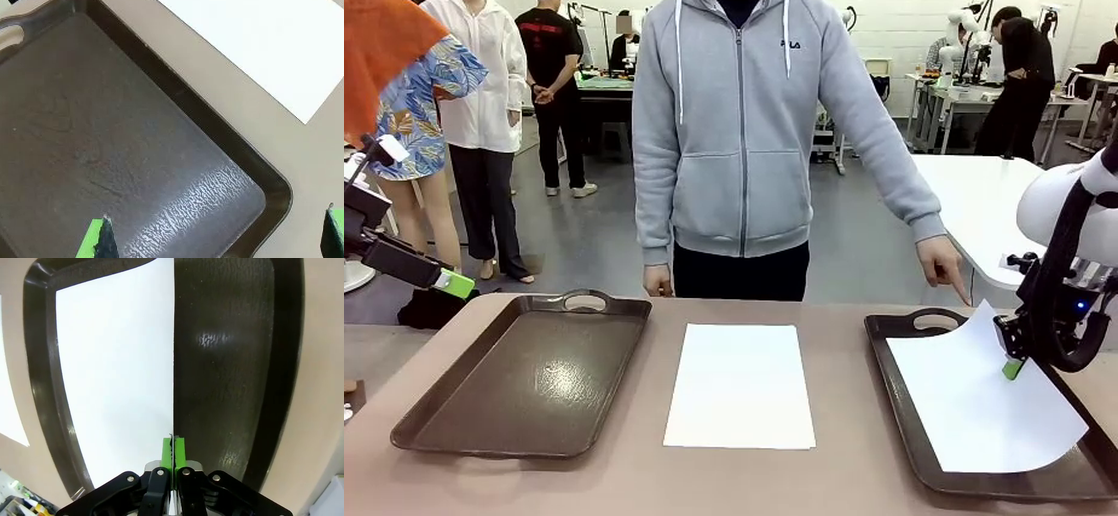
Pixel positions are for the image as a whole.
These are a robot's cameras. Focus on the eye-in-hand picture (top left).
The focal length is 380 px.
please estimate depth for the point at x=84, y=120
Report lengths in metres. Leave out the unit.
0.430

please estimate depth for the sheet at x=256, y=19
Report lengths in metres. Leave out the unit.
0.514

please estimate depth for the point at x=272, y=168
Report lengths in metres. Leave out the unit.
0.404

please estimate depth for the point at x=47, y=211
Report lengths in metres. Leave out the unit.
0.389

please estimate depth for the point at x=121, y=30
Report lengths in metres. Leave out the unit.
0.461

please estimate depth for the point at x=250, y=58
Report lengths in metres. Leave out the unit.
0.487

